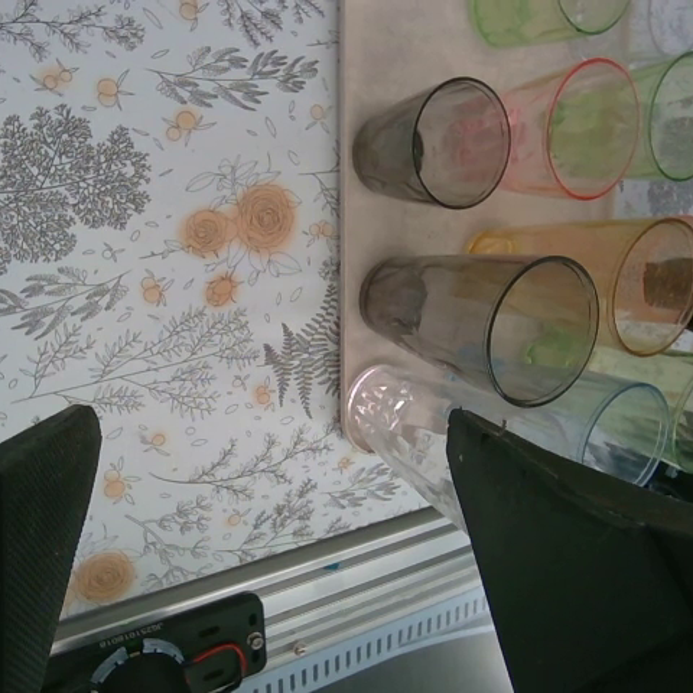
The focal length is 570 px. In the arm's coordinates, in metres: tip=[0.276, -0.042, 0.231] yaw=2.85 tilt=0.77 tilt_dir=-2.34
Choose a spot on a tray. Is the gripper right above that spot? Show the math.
Tray: pixel (404, 46)
Where the gripper would land: (129, 310)
Offset right in the image: about 0.194 m
Offset up in the image: about 0.171 m
Image right, in the arm's axes = (cos(yaw), sin(yaw)) = (cos(2.85), sin(2.85)) = (-0.958, 0.287)
Image up, in the arm's axes = (-sin(yaw), cos(yaw)) = (-0.287, -0.958)
Move = offset right * image right + offset up * image up = 0.194 * (-0.958, 0.287) + 0.171 * (-0.287, -0.958) = (-0.235, -0.108) m
New position = tip + move = (0.276, -0.042) + (-0.235, -0.108) = (0.041, -0.150) m
Length of the move = sqrt((-0.235)^2 + (-0.108)^2) = 0.259 m
Lined up (within 0.02 m)? 0.259 >= 0.02, so no
